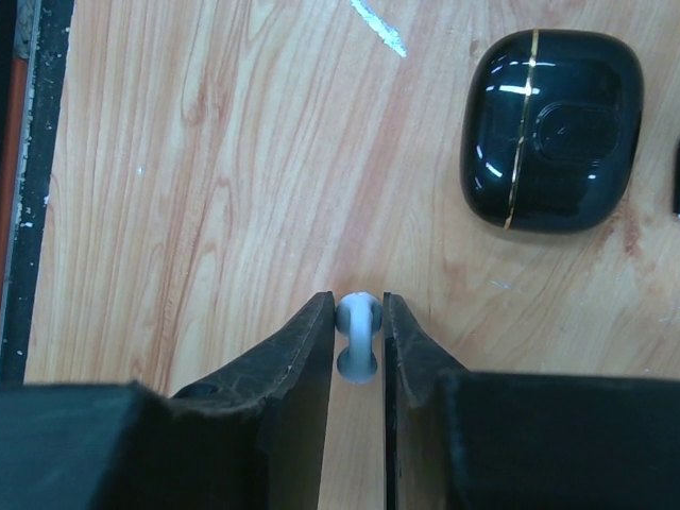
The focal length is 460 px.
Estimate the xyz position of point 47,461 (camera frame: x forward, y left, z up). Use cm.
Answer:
(3.3, 2.0, -1.4)

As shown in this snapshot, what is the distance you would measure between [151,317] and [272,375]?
118 millimetres

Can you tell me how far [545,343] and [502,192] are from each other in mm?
56

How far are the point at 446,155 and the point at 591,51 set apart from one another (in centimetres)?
4.8

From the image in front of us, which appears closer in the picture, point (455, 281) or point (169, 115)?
point (455, 281)

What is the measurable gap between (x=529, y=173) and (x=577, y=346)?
0.062m

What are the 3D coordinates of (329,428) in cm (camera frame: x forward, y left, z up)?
(16.9, 0.3, -6.4)

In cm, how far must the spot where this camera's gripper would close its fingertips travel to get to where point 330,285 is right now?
1.4

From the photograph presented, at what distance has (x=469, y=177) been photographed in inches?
4.81

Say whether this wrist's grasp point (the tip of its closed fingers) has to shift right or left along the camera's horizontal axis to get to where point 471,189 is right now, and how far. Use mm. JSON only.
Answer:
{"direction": "right", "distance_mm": 32}

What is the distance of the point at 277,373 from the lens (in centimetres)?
8.5

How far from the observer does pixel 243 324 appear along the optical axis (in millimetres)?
173

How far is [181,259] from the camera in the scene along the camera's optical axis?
0.176 meters

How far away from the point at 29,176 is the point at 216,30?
112 mm

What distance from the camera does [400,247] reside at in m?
0.151

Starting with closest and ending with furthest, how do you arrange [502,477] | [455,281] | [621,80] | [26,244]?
[502,477], [621,80], [455,281], [26,244]

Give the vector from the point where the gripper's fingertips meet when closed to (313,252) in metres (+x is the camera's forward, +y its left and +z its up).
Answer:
(0.010, 0.013, 0.018)

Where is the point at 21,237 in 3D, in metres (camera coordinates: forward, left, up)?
(0.209, 0.140, 0.008)

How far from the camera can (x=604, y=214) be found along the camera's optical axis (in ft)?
0.381

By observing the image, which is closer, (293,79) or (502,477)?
(502,477)

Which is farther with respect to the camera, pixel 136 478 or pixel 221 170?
pixel 221 170

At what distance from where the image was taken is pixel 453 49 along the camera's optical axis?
136 millimetres

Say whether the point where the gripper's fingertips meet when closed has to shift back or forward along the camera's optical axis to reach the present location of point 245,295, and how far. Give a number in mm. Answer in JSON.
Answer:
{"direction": "forward", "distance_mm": 21}

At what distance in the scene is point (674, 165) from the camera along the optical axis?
0.123m

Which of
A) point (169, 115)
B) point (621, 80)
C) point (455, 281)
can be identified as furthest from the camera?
point (169, 115)

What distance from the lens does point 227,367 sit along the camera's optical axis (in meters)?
0.091

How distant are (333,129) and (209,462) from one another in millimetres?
118
